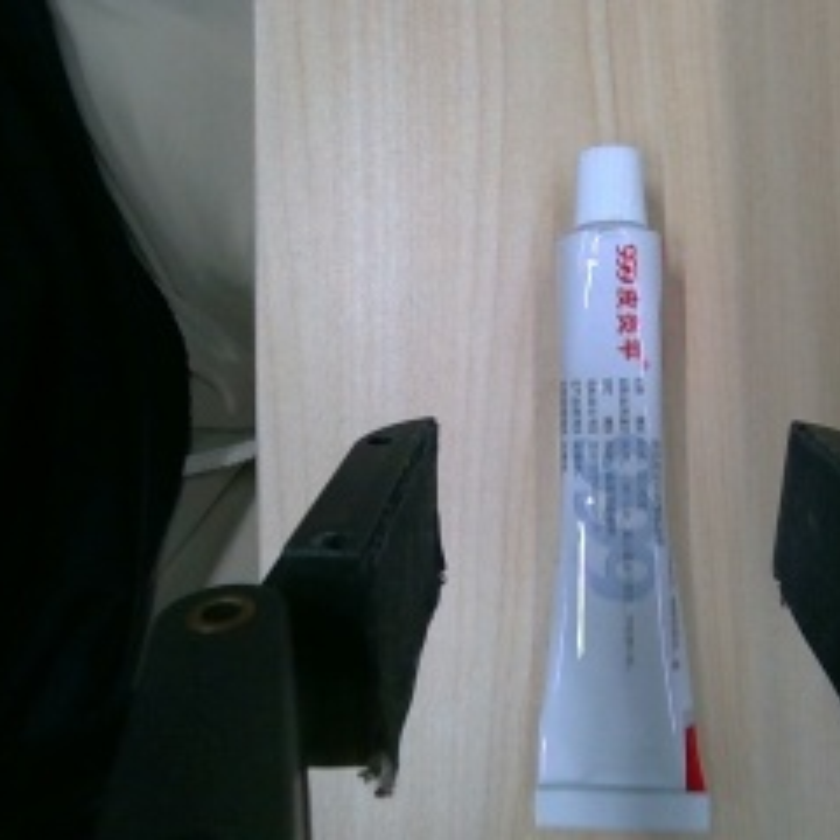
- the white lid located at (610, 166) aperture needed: 0.012 m.
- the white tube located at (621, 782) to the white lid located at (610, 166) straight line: 0.122 m.
